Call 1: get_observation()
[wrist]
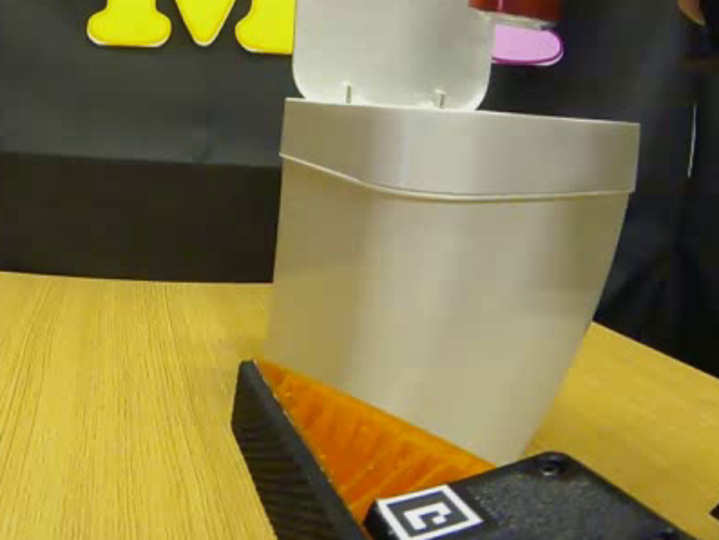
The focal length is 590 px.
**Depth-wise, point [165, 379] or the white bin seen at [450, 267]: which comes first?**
white bin seen at [450, 267]

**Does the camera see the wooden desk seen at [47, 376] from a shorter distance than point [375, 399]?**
Nope.

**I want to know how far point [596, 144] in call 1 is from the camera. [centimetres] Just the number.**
28.3

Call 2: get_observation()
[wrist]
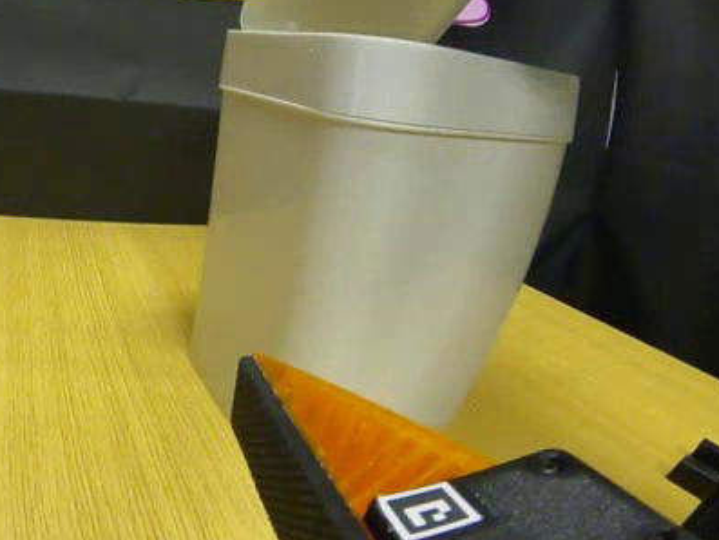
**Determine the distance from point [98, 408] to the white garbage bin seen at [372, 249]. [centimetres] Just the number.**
20.4

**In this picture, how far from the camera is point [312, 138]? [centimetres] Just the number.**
27.3

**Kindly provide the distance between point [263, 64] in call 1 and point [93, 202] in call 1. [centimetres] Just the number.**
29.0

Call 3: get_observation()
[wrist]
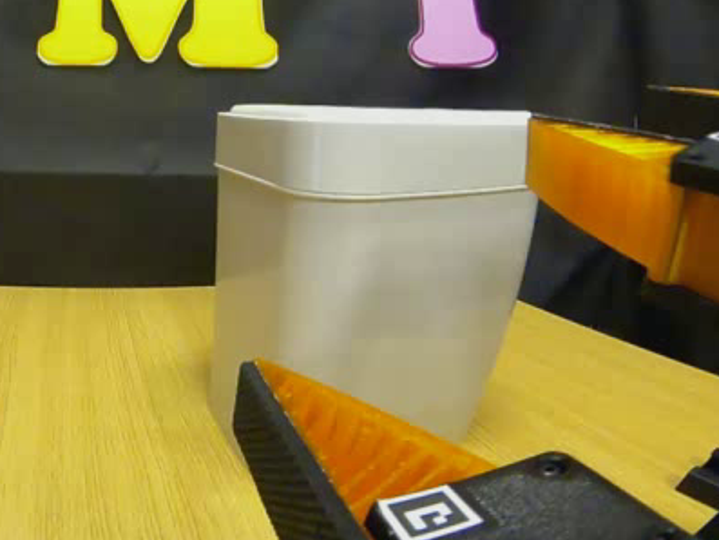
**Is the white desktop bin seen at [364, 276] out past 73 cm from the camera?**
Nope.

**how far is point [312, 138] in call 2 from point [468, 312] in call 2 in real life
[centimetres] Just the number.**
15.4

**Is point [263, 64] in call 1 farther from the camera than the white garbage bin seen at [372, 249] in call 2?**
Yep.

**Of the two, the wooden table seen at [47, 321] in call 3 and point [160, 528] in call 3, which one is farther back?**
wooden table seen at [47, 321] in call 3

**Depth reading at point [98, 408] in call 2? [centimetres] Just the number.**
33.3

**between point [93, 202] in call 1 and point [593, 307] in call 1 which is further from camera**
point [93, 202] in call 1

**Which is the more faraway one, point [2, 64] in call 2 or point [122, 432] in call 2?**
point [2, 64] in call 2

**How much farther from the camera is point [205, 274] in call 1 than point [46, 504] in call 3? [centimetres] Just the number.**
43.3

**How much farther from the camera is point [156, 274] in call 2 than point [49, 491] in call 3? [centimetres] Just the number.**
23.1

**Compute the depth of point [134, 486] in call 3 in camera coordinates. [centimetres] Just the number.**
33.8

